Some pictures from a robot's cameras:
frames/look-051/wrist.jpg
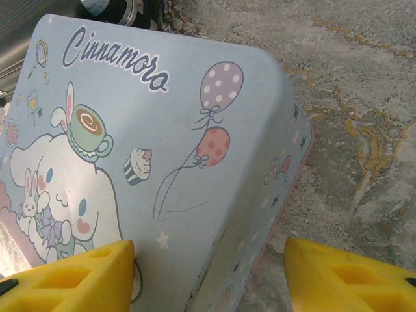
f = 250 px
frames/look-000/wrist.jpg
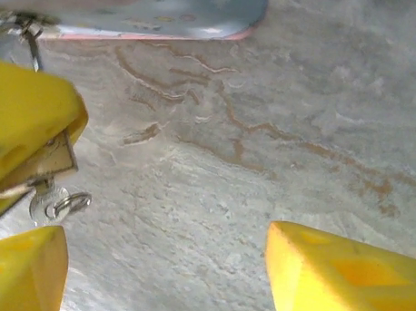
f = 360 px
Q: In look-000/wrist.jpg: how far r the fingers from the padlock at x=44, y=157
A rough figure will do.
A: 6cm.
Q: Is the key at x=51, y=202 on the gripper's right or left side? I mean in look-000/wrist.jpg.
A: Left.
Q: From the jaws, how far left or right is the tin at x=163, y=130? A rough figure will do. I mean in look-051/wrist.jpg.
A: 2cm left.
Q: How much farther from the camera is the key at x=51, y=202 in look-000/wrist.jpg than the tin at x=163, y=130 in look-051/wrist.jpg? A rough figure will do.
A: 4cm.
